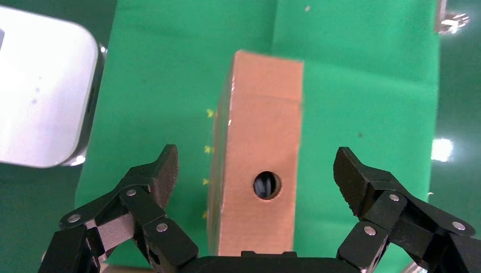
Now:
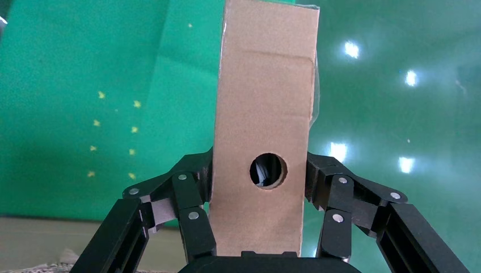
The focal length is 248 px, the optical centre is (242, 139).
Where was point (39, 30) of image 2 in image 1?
[141, 44]
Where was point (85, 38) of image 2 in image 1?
[188, 45]
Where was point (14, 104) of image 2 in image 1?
[122, 133]
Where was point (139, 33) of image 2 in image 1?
[248, 28]
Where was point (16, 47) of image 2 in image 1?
[120, 68]
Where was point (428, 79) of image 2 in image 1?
out of view
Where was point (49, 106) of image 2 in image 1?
[155, 131]
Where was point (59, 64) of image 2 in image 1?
[163, 80]
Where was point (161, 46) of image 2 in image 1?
[275, 40]
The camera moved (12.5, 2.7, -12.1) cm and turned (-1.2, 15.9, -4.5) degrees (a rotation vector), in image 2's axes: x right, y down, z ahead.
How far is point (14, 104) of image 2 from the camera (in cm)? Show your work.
In image 1: (122, 133)
Lens distortion: small
With the camera's turn undone = (122, 133) rotated by (1.2, -15.9, 4.5) degrees = (22, 112)
Shift in x = 22 - 14 = 8 px, too small to triangulate
Depth by eye ≈ 43.4 cm
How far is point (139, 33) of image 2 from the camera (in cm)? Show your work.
In image 1: (248, 28)
Lens distortion: small
With the camera's turn undone = (248, 28) rotated by (1.2, -15.9, 4.5) degrees = (187, 17)
Shift in x = 187 - 139 = 48 px
Pixels from centre = 187 - 242 = -55 px
Depth = (focal length · move right - pixels from centre · move ahead) / shift = (248 · 12.5 - (-55) · (-12.1)) / 48 = (3100 - 665.5) / 48 = 2434.5 / 48 = 50.7 cm
